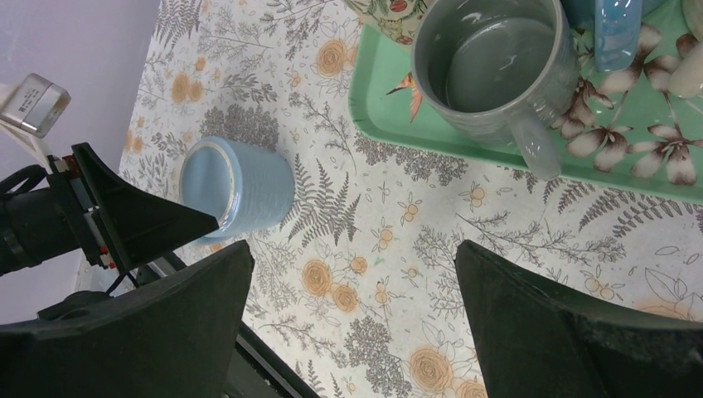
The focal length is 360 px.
Question: If the photo were rotated 180 degrees, would the grey mug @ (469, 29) be to the right or left of the handle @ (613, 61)?
Answer: right

Question: To protect a centred gripper from the grey mug, on which side should a bumper pad go, right or left?
Answer: right

Question: Which half of a mirrored copy of this photo contains the handle, left or right?
Answer: left

